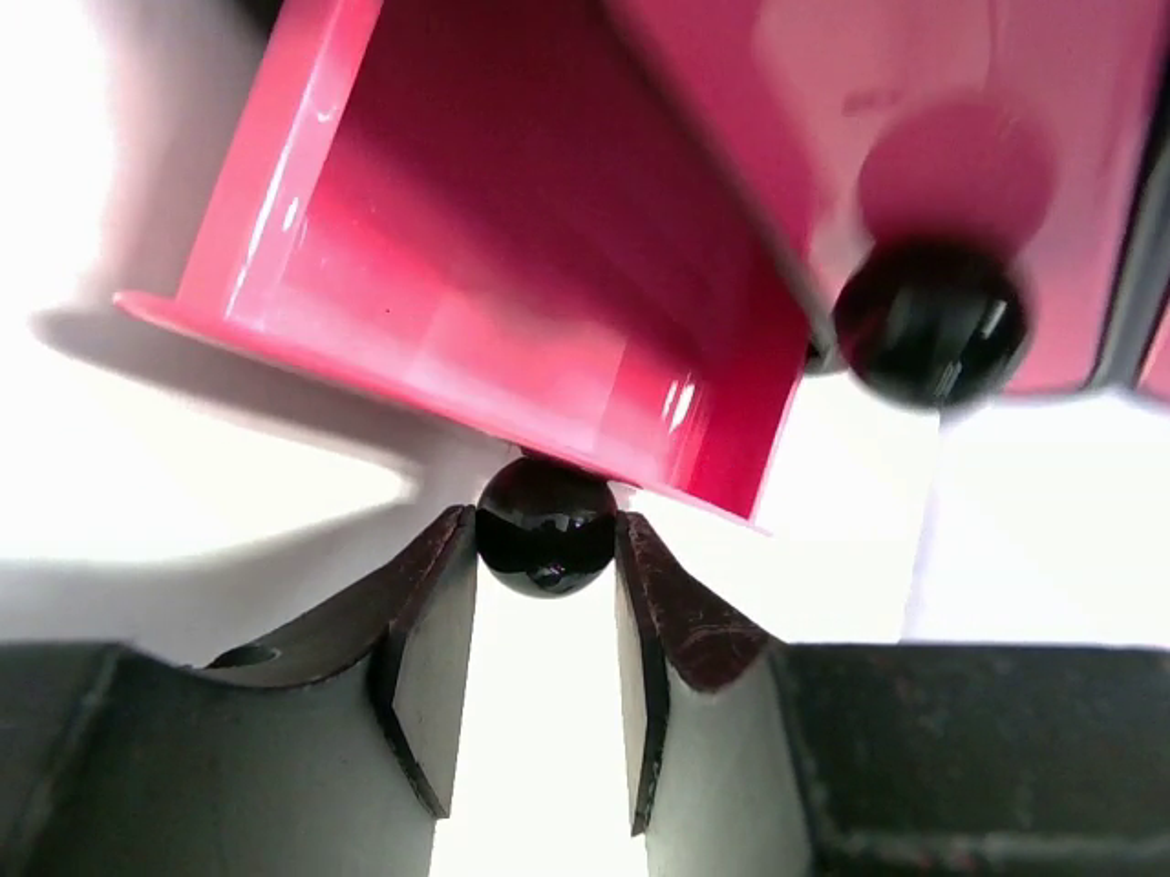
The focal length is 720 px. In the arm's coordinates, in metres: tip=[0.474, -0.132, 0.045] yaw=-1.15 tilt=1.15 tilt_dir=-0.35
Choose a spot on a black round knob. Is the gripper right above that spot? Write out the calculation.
Black round knob: at (545, 516)
Where the gripper would land: (545, 526)
Error right in the image ≈ -0.006 m
Error up in the image ≈ 0.005 m
Image right, in the arm's axes = (cos(yaw), sin(yaw)) = (cos(-1.15), sin(-1.15)) = (0.408, -0.913)
Image up, in the arm's axes = (-sin(yaw), cos(yaw)) = (0.913, 0.408)
Move = error right × image right + error up × image up = -0.006 × (0.408, -0.913) + 0.005 × (0.913, 0.408) = (0.002, 0.008) m
Goal = tip + move = (0.474, -0.132) + (0.002, 0.008) = (0.476, -0.124) m
Length of the move = √(0.002² + 0.008²) = 0.008 m
Lined up (within 0.02 m)? 0.008 < 0.02, so yes
